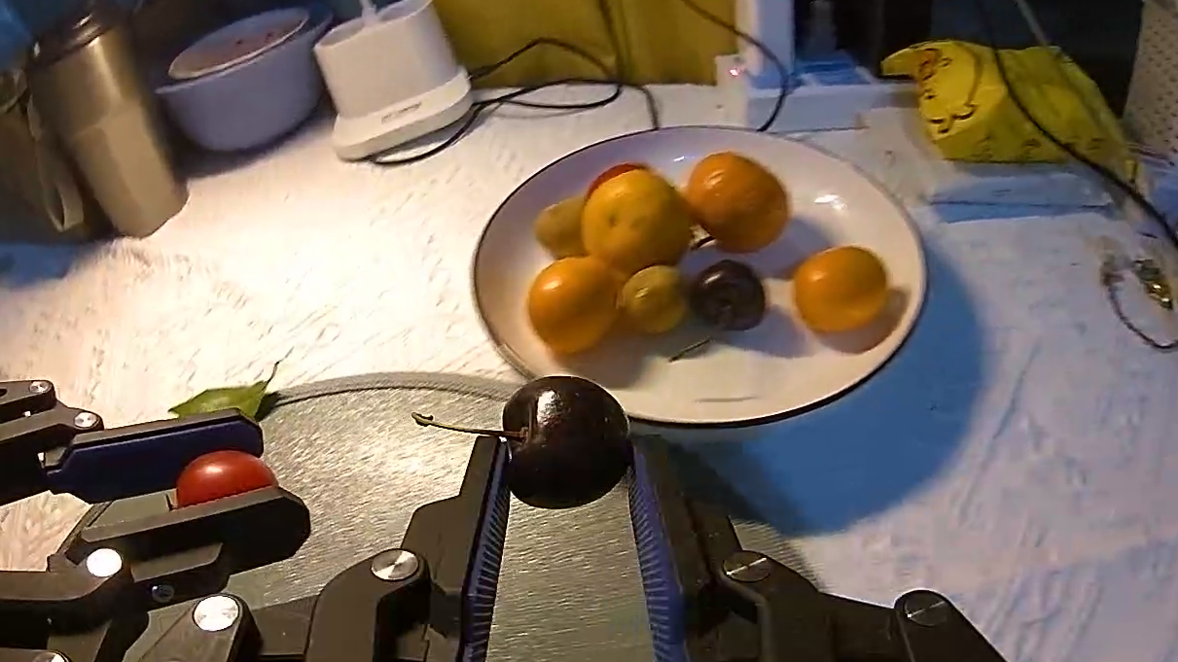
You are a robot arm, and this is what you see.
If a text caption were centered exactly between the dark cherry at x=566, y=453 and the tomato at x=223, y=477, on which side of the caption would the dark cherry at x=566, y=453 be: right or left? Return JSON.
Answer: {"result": "right"}
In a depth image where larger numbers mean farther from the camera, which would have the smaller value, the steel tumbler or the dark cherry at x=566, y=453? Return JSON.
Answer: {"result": "the dark cherry"}
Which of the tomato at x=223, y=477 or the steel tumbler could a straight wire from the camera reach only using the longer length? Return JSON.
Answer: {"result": "the steel tumbler"}
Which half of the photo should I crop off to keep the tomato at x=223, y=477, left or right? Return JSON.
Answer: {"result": "right"}
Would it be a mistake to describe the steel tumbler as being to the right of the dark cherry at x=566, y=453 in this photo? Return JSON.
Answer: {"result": "yes"}
